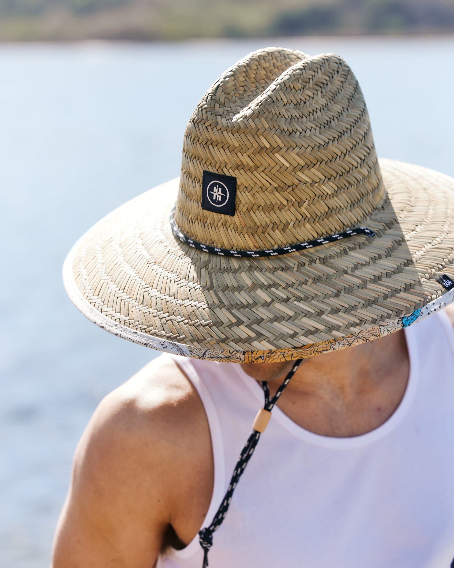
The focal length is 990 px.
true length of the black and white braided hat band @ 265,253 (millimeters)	180
